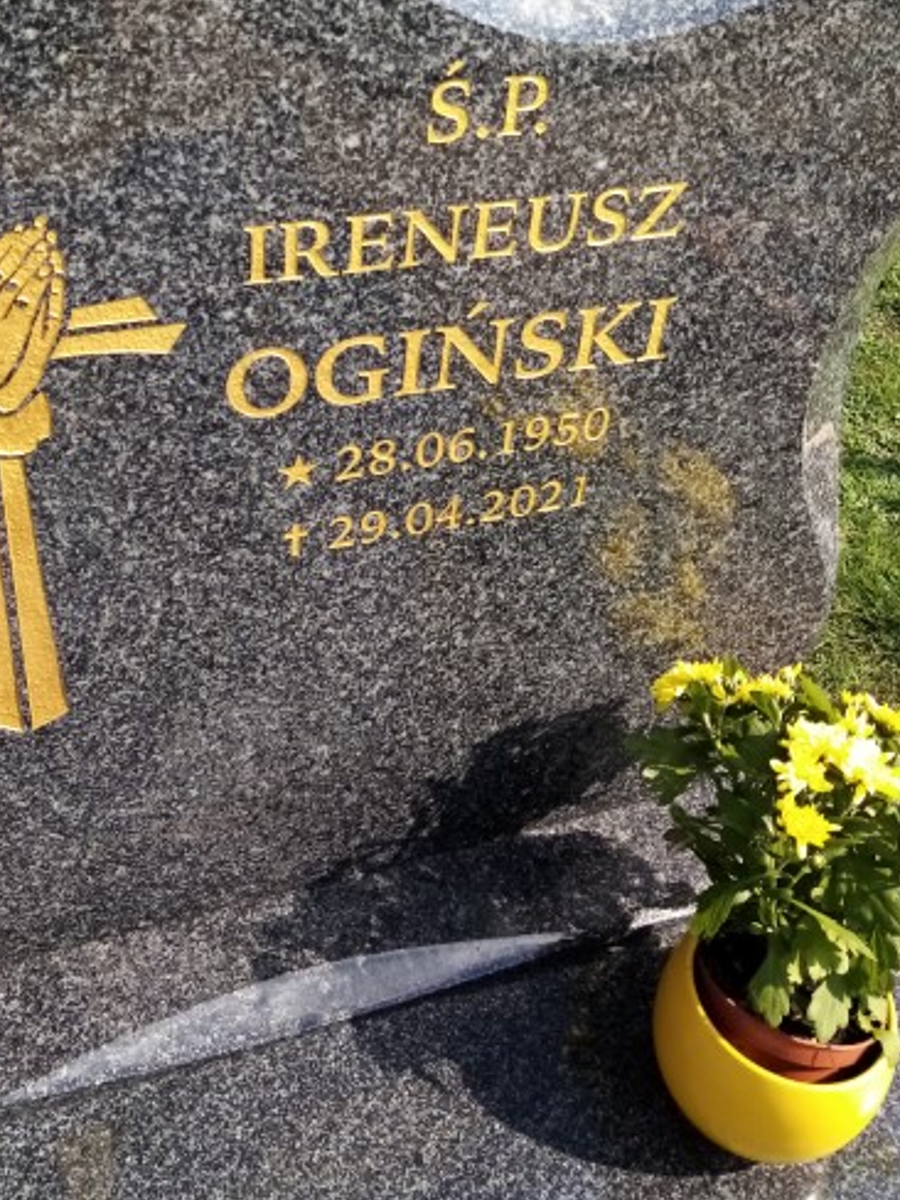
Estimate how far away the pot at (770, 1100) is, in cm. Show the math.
Edges: (655, 990), (869, 1125)
True span: about 18.6 cm
Span in pixels = sqrt((869 - 655)^2 + (1125 - 990)^2) = 253 px
Focal length: about 1180 px
Depth = focal length * true span / span in pixels = 1180 * 18.6 / 253 = 86.8 cm
